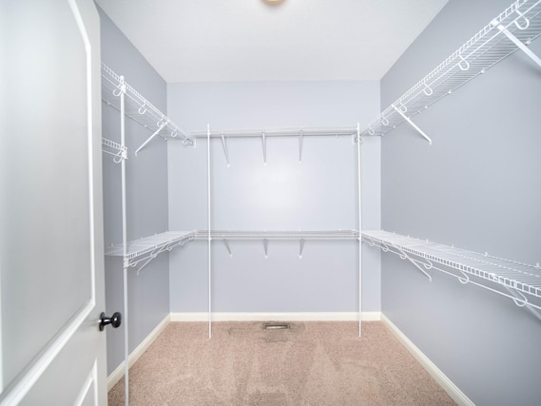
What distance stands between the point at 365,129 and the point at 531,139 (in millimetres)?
1195

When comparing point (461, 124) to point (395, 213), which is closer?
point (461, 124)

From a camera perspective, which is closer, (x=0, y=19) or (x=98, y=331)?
(x=0, y=19)

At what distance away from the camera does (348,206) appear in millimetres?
2367

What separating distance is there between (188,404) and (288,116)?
240cm

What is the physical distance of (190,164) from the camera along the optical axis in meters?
2.40

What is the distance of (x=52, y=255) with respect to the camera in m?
0.56

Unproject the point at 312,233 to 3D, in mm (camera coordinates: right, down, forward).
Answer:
(417, 301, 2320)

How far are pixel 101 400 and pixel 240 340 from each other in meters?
1.39

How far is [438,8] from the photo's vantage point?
4.92 ft

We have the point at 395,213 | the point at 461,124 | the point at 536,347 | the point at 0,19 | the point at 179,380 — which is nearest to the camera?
the point at 0,19

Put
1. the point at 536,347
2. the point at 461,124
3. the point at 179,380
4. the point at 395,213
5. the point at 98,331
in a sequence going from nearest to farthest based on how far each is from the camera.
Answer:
the point at 98,331
the point at 536,347
the point at 461,124
the point at 179,380
the point at 395,213

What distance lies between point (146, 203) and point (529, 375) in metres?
2.55

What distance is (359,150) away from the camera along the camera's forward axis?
2.15 m

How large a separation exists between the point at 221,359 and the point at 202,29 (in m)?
2.45

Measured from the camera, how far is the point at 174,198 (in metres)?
2.42

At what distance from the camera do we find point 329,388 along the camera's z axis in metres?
1.54

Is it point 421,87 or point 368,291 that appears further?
point 368,291

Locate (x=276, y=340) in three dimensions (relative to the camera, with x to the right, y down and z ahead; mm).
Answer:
(52, 1189, 2027)

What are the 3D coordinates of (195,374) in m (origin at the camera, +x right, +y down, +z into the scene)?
(-0.53, 1.22, 1.68)

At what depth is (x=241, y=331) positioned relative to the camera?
2182mm

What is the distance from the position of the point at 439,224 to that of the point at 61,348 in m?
1.89

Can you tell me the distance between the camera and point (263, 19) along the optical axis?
1.58 meters
